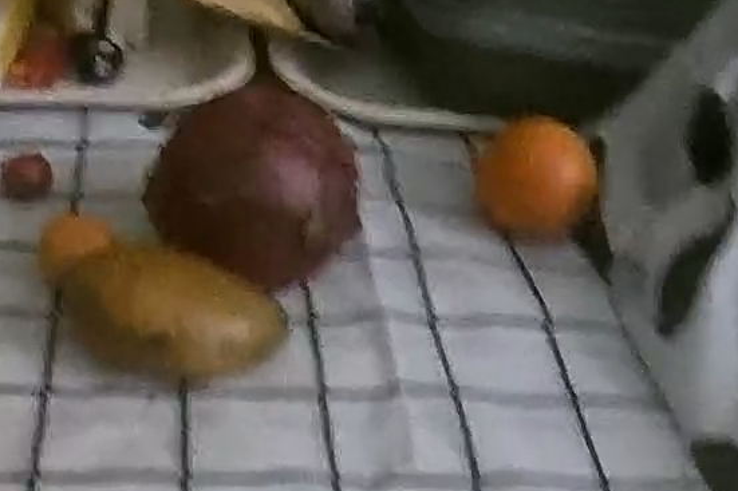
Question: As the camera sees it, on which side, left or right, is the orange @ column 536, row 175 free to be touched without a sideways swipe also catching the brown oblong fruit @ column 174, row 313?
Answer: Right.

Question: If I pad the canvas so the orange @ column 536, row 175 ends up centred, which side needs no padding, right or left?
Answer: Left.

